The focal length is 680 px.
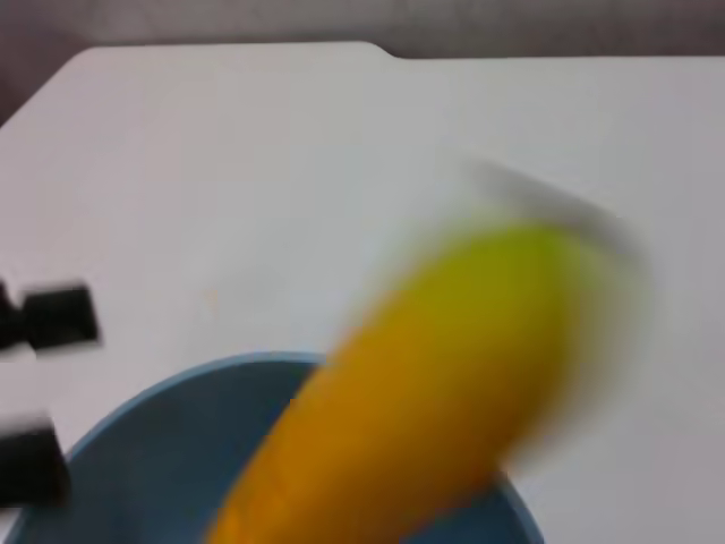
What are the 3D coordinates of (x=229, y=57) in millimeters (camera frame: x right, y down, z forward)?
(-139, -214, 682)

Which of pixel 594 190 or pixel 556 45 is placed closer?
pixel 594 190

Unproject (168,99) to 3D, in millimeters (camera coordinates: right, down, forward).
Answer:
(-195, -168, 665)

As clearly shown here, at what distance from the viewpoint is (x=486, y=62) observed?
523 mm

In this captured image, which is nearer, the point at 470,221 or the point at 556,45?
the point at 470,221

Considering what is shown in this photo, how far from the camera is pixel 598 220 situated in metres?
0.38

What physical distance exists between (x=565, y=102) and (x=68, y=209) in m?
0.41

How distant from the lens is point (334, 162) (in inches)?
19.81

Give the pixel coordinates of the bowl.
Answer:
(147, 453)

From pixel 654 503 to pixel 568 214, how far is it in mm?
171

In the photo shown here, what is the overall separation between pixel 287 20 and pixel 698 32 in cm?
34.1

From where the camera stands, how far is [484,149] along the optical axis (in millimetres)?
455

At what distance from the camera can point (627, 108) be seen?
0.43 m

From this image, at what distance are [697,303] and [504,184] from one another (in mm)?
141

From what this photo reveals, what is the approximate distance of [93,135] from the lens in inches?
26.17

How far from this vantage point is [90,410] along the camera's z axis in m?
0.41

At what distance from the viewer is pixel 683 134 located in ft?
1.32

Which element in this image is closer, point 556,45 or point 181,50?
point 556,45
